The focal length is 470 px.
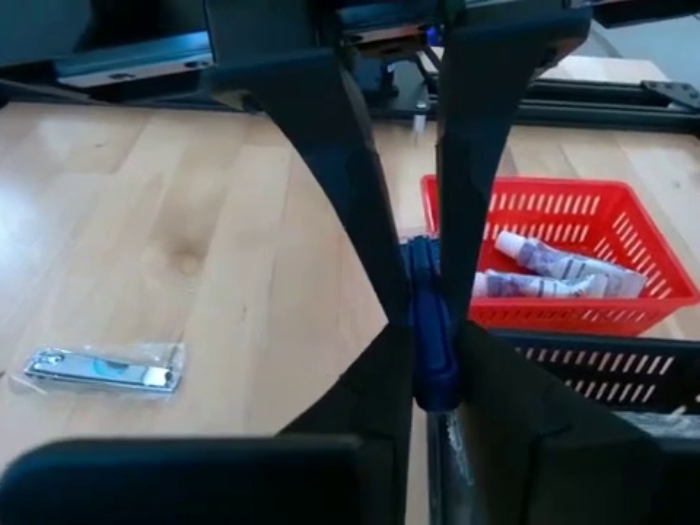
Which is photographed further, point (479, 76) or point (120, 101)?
point (120, 101)

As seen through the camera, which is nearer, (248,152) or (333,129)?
(333,129)

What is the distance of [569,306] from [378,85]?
0.313 meters

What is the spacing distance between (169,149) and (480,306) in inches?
12.71

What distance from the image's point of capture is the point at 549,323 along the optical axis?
0.268 meters

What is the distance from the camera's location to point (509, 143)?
46.1cm

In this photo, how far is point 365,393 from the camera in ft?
0.228

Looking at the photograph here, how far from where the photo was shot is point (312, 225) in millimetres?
372

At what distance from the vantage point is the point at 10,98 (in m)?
0.483

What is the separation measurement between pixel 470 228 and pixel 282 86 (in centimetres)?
5.4

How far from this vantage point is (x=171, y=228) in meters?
0.366

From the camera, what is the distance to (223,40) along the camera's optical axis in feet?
0.329

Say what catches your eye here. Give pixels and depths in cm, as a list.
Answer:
- red basket (568,239): 34.7 cm

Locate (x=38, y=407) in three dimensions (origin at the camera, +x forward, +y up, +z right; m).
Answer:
(0.266, -0.077, -0.165)

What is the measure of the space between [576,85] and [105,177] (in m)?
0.490

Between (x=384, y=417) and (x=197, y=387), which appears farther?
(x=197, y=387)

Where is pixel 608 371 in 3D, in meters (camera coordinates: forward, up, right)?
(0.244, -0.059, 0.140)

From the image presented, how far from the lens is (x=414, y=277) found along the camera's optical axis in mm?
125
